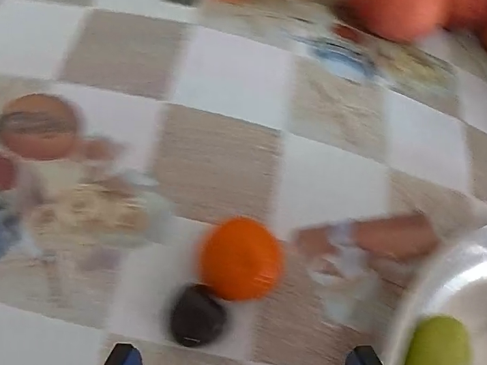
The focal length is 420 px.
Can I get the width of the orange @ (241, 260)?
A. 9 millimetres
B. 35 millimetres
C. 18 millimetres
B
